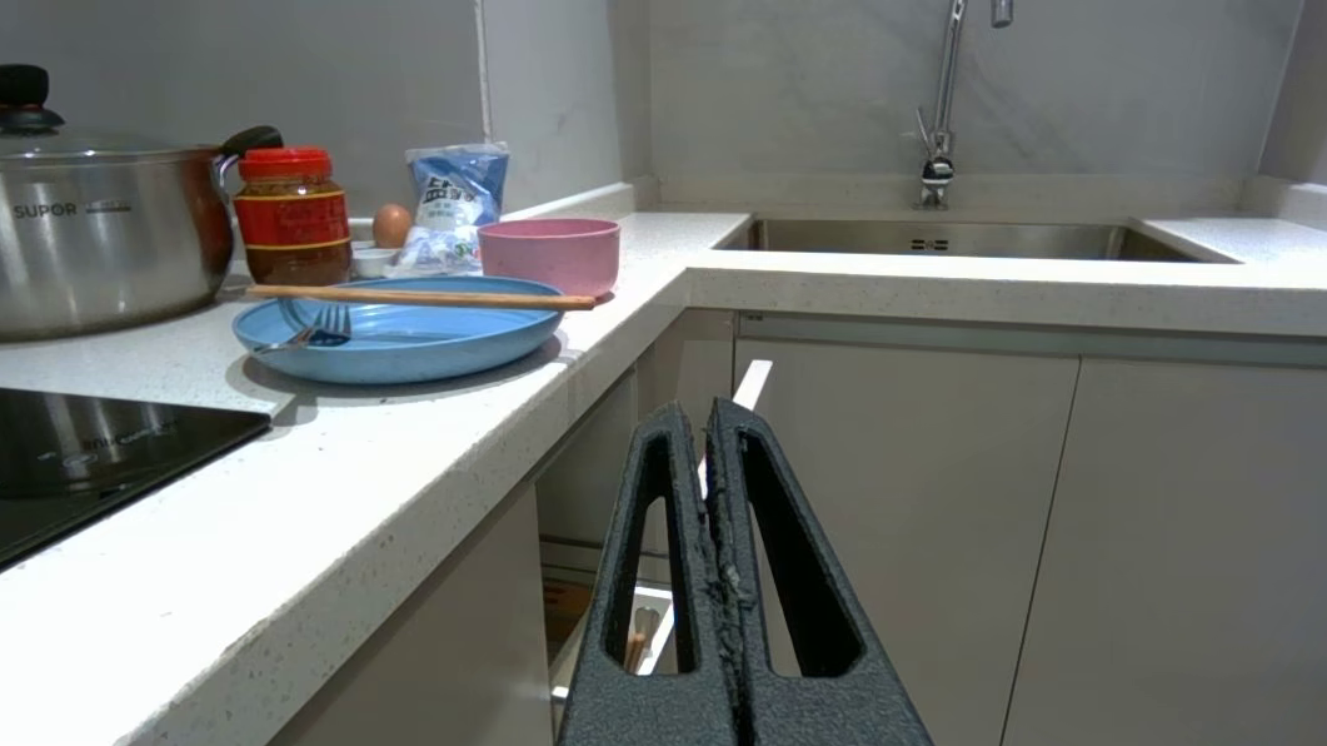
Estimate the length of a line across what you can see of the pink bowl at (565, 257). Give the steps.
True span ≈ 10.4 cm
Endpoints: (482, 257), (618, 257)
Span in the image = 618 − 482 = 136 px
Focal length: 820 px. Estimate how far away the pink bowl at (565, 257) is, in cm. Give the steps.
Distance from the camera = focal length × true span / span in the image = 820 × 10.4 / 136 = 62.7 cm
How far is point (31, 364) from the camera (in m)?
0.495
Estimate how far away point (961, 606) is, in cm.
85.0
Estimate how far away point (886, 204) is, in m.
1.209
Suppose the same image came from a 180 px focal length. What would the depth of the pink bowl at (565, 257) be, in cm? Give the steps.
Distance from the camera = focal length × true span / span in the image = 180 × 10.4 / 136 = 13.8 cm
